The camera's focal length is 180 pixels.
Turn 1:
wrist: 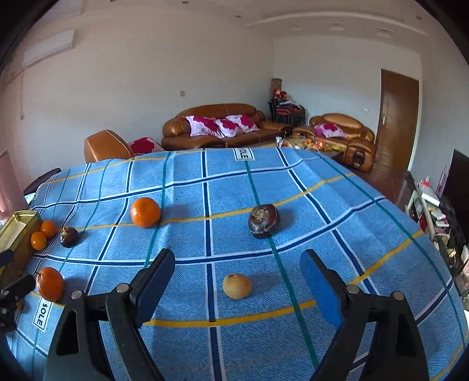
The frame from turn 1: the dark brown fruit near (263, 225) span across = 4.0 cm.
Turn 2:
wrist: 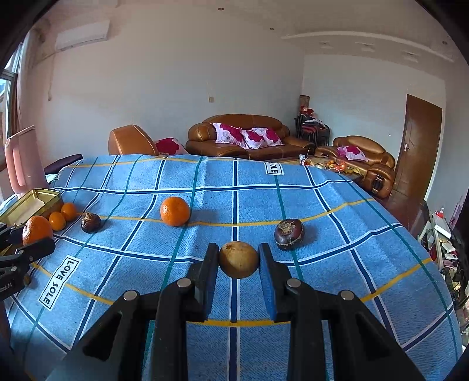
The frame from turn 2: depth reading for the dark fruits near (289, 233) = 22.3 cm.
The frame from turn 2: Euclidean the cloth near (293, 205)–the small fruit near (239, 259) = 21.6 cm.
